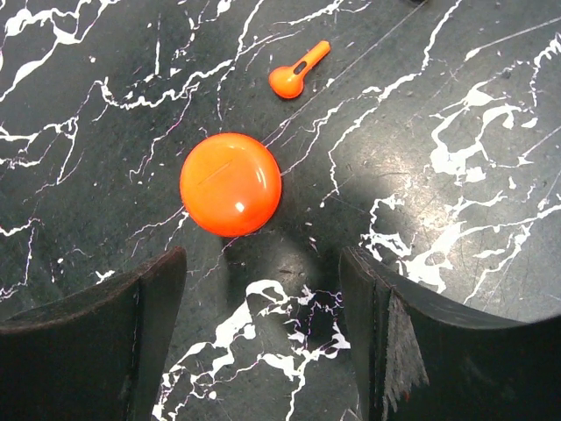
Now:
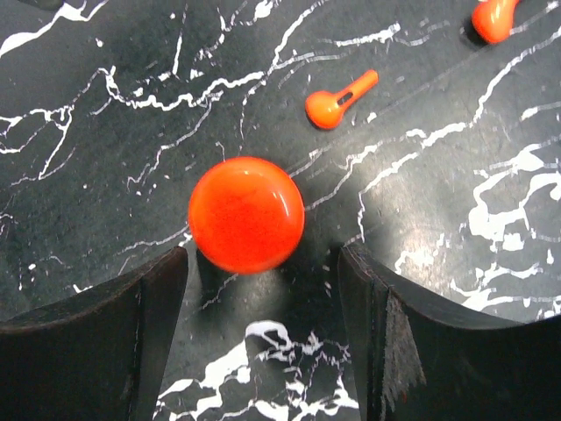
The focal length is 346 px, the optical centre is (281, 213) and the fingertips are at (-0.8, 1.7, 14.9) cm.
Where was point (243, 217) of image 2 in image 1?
[223, 185]
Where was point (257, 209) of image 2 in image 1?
[235, 177]
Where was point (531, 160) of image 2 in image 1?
[480, 97]
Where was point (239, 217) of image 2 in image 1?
[220, 187]
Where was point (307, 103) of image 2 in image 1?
[270, 78]
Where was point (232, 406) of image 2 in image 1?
[243, 361]
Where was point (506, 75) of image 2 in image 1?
[445, 24]
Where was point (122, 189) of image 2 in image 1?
[126, 182]
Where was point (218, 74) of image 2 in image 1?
[193, 68]
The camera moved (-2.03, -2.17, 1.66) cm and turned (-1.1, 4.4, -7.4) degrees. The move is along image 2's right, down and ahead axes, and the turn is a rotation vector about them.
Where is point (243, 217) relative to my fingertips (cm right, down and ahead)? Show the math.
Same point in image 1: (223, 185)
Lens distortion: small
With the camera's turn undone = (223, 185) rotated by (1.1, -4.4, 7.4) degrees = (200, 169)
Shift in y = 169 - 217 = -48 px
Pixels from centre = 169 - 213 = -44 px
Depth = (focal length * move down - pixels from centre * move ahead) / shift = (346 * (-2.17) - (-44) * 1.66) / (-48) = (-750.82 - (-73.04)) / (-48) = -677.78 / (-48) = 14.1 cm
Right of the camera = (x - centre x) * depth / focal length = (243 - 281) * 14.1 / 346 = -1.5 cm
Down from the camera = (y - centre y) * depth / focal length = (217 - 213) * 14.1 / 346 = 0.2 cm
Offset = (right, down, depth) - fingertips = (-1.5, 0.2, 14.1) - (-0.8, 1.7, 14.9) = (-0.7, -1.5, -0.8) cm
If I closed now, would that point be between the fingertips? maybe
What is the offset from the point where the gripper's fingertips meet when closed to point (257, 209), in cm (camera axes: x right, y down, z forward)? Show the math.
Same point in image 1: (235, 177)
Lens distortion: small
With the camera's turn undone = (235, 177) rotated by (1.1, -4.4, 7.4) degrees = (213, 162)
Shift in y = 162 - 209 = -47 px
Pixels from centre = 162 - 213 = -51 px
Depth = (focal length * move down - pixels from centre * move ahead) / shift = (346 * (-2.17) - (-51) * 1.66) / (-47) = (-750.82 - (-84.66)) / (-47) = -666.16 / (-47) = 14.2 cm
Right of the camera = (x - centre x) * depth / focal length = (257 - 281) * 14.2 / 346 = -1.0 cm
Down from the camera = (y - centre y) * depth / focal length = (209 - 213) * 14.2 / 346 = -0.2 cm
Offset = (right, down, depth) - fingertips = (-1.0, -0.2, 14.2) - (-0.8, 1.7, 14.9) = (-0.2, -1.9, -0.7) cm
If I closed now, would that point be between the fingertips? maybe
